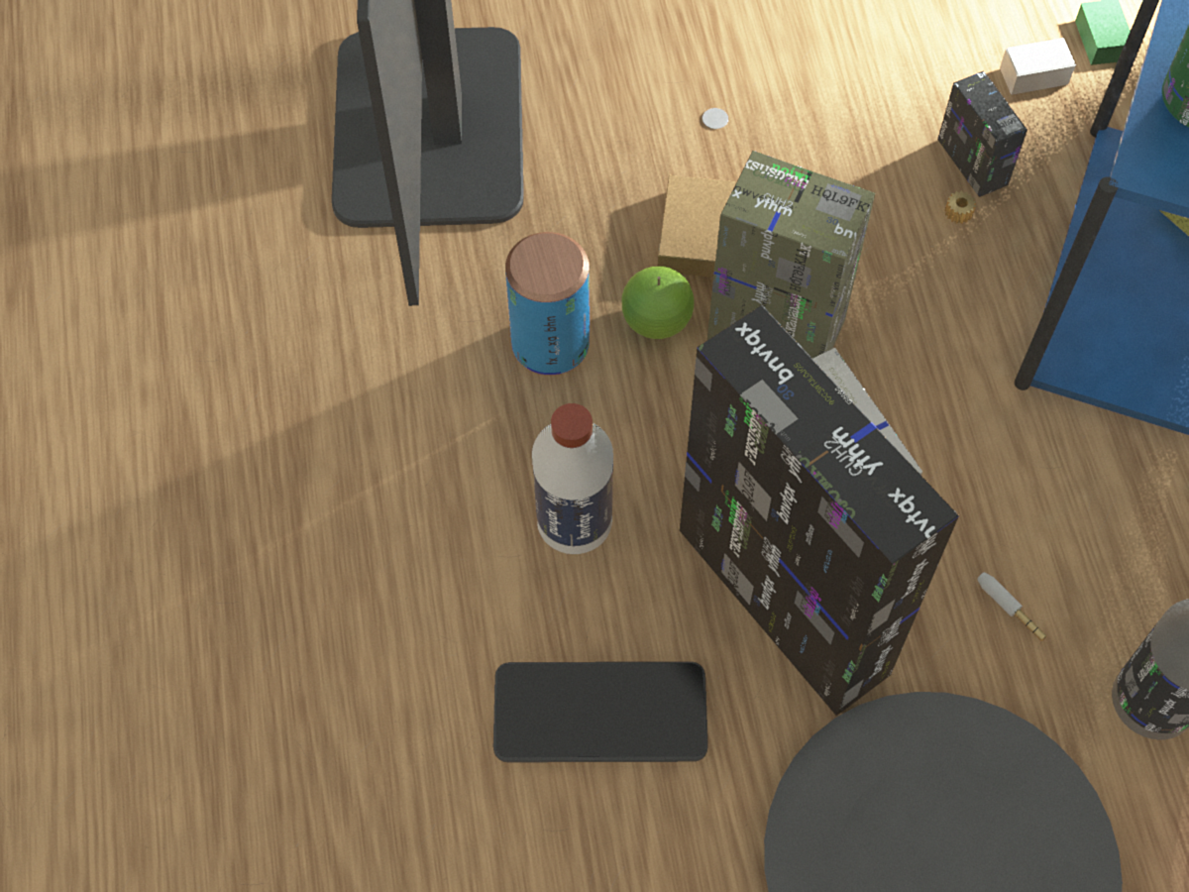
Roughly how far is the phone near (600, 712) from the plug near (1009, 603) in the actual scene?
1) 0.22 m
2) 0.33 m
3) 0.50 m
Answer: 2)
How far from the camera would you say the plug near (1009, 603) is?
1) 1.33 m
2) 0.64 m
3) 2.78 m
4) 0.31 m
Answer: 1)
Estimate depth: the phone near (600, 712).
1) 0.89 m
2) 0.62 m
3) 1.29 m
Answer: 3)
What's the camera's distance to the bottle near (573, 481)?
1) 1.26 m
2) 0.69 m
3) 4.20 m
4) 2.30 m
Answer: 1)
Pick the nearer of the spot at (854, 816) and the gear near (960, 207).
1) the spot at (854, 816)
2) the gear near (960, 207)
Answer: 1)
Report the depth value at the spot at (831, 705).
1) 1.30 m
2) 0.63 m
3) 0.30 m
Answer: 1)
